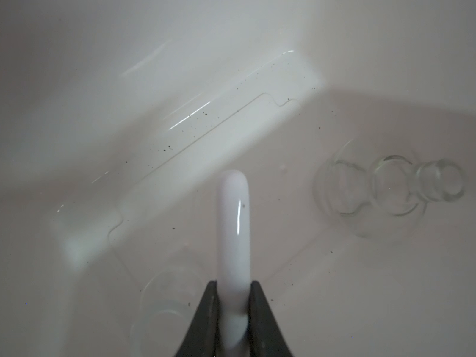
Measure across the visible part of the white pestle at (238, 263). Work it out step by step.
Real size ≈ 1.3 cm
Endpoints: (217, 263), (250, 263)
Size in the image = 250 − 217 = 33 px
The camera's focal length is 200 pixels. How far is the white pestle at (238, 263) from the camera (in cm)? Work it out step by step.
Depth = focal length × real size / size in the image = 200 × 1.3 / 33 = 7.9 cm
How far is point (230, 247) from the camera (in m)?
0.077
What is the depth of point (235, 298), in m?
0.077
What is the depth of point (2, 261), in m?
0.130
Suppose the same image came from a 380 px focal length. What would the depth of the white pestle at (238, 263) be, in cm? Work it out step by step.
Depth = focal length × real size / size in the image = 380 × 1.3 / 33 = 15.0 cm
